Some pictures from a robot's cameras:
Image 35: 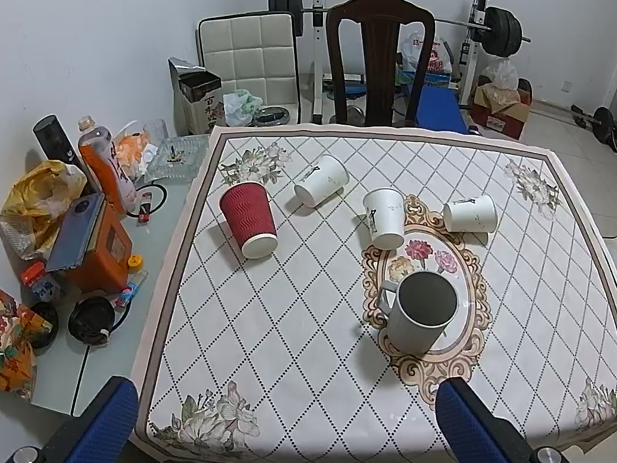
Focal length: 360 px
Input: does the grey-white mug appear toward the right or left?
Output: Right
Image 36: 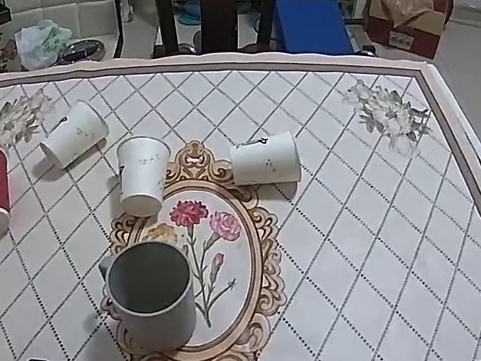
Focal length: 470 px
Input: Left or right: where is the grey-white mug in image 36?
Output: Left
